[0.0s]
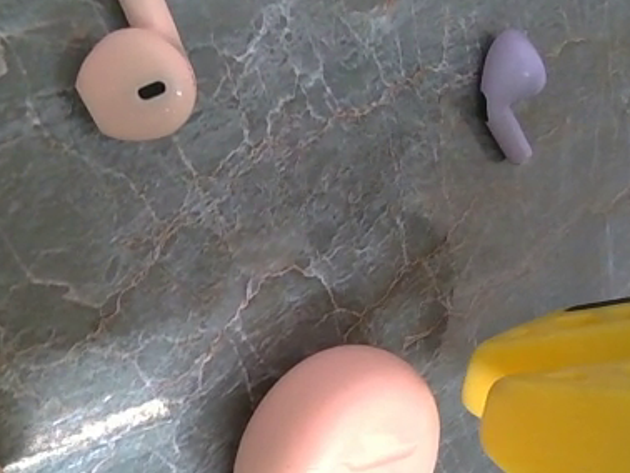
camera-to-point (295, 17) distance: 12.1 centimetres
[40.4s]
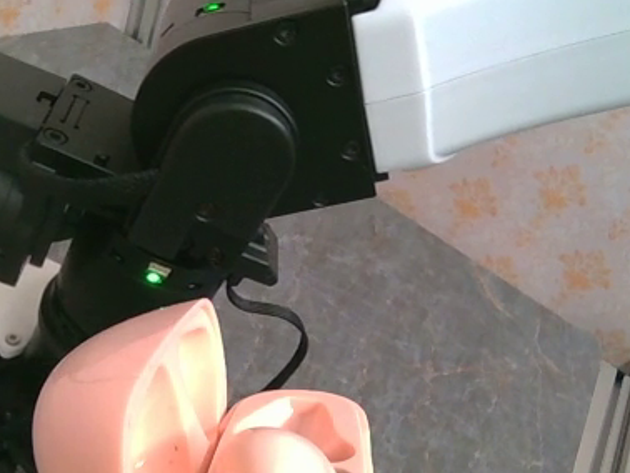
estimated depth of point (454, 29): 17.6 centimetres
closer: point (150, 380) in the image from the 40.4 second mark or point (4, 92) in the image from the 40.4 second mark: Point (150, 380) in the image from the 40.4 second mark
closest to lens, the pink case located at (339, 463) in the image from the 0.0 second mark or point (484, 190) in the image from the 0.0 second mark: The pink case located at (339, 463) in the image from the 0.0 second mark
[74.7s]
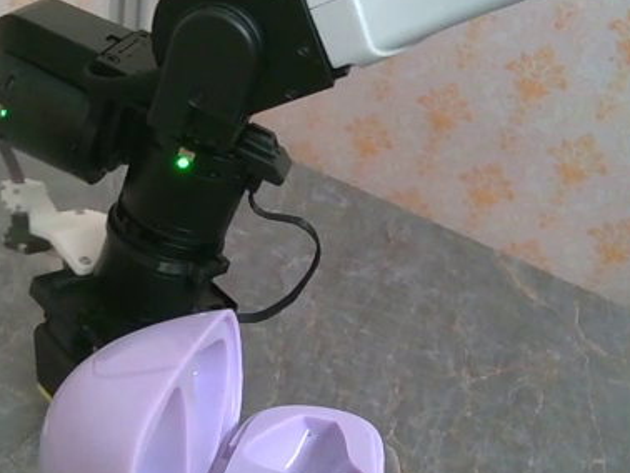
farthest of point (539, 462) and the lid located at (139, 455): Point (539, 462)
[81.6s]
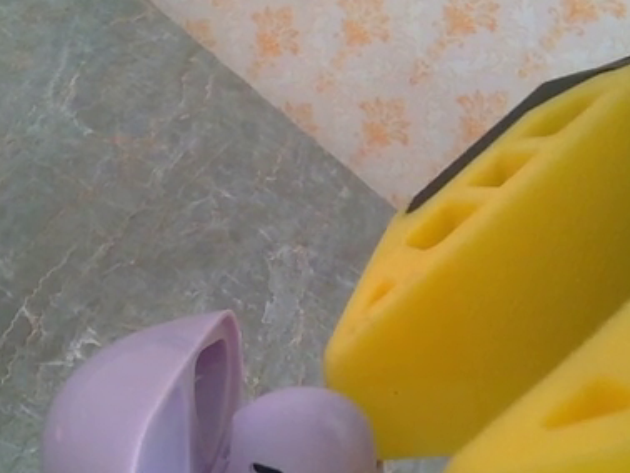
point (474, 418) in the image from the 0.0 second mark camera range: 18.8 centimetres
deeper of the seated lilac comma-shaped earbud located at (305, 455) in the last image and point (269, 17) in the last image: Point (269, 17) in the last image
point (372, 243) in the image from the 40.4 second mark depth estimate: 66.6 centimetres
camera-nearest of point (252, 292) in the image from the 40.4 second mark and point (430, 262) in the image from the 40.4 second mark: Point (252, 292) in the image from the 40.4 second mark
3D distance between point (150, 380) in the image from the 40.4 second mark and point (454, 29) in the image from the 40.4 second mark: 13.6 centimetres
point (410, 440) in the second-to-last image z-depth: 44.3 centimetres
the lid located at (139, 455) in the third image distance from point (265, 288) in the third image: 48.9 centimetres
